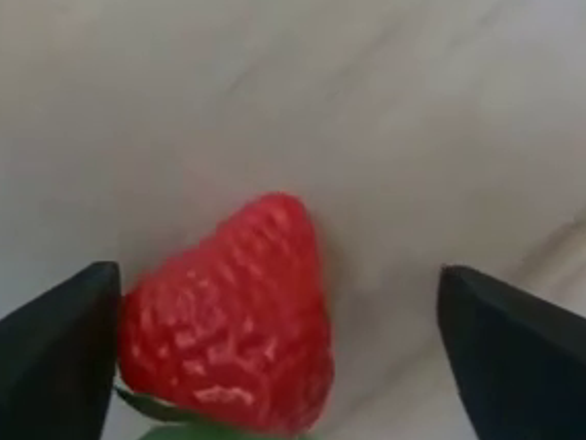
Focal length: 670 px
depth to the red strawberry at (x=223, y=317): 9.0 centimetres
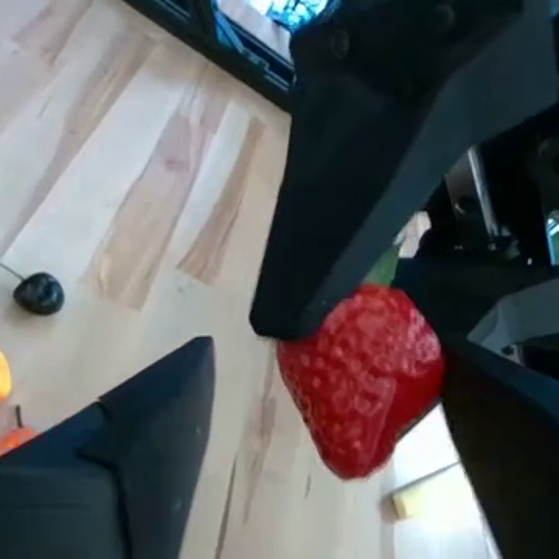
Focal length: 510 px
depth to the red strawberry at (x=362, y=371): 8.4 centimetres
